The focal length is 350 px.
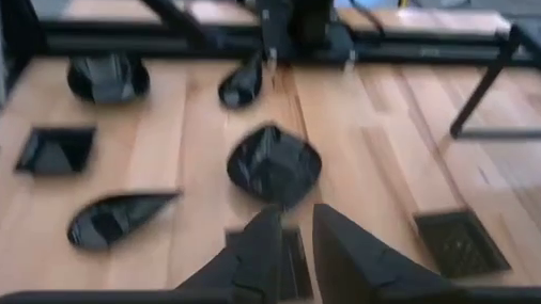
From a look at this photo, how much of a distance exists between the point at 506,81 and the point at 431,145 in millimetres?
213

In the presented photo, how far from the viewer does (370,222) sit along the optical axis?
0.318m

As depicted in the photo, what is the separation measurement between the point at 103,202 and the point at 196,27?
252 mm

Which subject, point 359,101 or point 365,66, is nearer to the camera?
point 359,101

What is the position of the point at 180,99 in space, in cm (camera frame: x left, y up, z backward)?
(10.7, 6.2, -41.1)

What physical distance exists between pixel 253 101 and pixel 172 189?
0.496ft

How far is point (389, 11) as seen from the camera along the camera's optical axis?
611mm

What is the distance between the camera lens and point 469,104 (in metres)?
0.377

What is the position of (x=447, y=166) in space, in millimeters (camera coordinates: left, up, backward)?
(-191, -16, -375)

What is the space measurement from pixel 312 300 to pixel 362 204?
10.9 cm

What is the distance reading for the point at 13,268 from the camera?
0.851ft

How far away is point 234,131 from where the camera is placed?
0.383 m

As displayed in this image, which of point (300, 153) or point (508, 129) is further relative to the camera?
point (508, 129)

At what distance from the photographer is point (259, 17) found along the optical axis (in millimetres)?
546

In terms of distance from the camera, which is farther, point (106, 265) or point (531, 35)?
point (531, 35)

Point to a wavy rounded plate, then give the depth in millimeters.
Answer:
(272, 164), 322 millimeters

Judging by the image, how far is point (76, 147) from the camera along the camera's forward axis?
33.6cm

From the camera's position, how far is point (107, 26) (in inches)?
18.43
